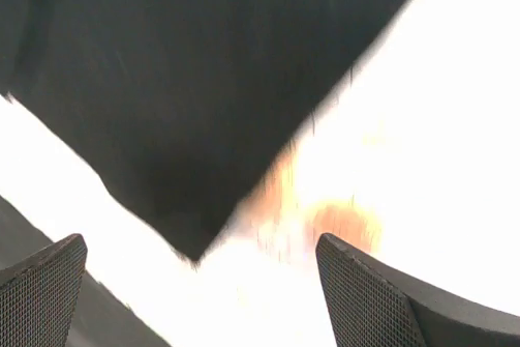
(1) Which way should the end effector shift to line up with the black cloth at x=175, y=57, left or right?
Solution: left
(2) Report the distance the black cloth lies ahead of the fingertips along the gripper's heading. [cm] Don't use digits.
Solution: seven centimetres
